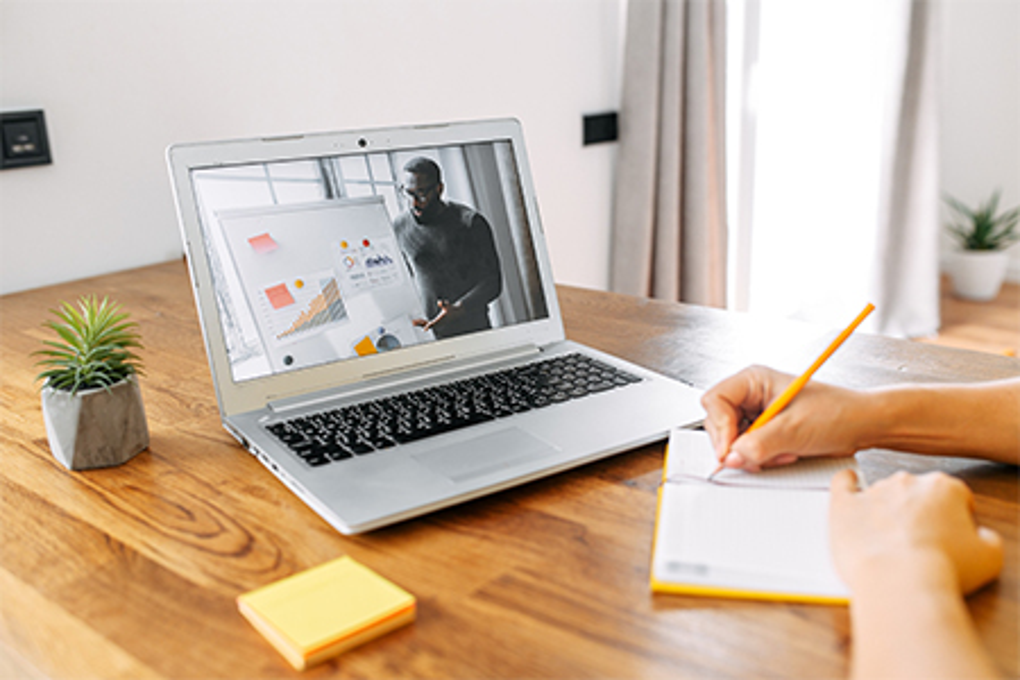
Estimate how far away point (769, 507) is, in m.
0.586
